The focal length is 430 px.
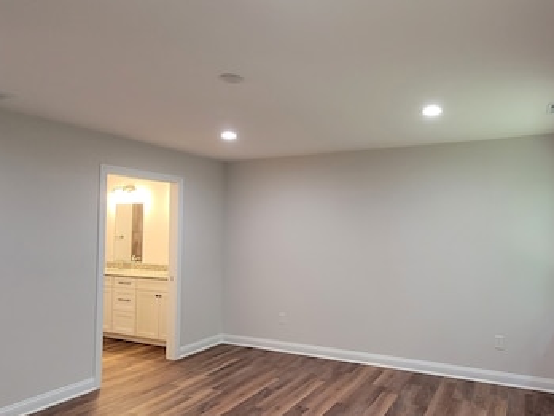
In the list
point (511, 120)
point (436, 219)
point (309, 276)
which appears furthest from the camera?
point (309, 276)

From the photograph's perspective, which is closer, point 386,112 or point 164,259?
point 386,112

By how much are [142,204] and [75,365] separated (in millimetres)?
2672

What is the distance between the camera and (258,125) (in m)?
3.76

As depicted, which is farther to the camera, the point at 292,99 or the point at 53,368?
the point at 53,368

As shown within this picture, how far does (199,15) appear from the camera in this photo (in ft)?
6.36

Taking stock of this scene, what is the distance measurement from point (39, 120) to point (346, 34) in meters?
2.92

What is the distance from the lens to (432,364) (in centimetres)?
426

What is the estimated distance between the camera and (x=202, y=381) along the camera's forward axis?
428 cm

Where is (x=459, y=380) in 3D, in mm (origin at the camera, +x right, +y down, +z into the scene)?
(1837, 1728, 4037)

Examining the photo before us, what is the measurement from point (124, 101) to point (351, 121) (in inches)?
67.8

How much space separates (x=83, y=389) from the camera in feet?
13.4

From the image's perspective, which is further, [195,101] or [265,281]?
[265,281]

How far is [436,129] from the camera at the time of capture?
3.76 m

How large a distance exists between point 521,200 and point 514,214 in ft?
0.49

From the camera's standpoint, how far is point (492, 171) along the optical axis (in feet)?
13.2

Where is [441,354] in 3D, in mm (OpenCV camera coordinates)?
(1724, 1526, 4217)

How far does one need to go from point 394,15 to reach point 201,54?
104cm

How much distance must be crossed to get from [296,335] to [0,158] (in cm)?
342

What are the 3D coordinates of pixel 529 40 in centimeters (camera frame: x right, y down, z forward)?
(124, -82, 198)

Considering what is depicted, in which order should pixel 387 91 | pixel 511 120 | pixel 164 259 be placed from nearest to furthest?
pixel 387 91 < pixel 511 120 < pixel 164 259

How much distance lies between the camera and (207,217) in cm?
554

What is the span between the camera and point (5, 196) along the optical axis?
363 centimetres
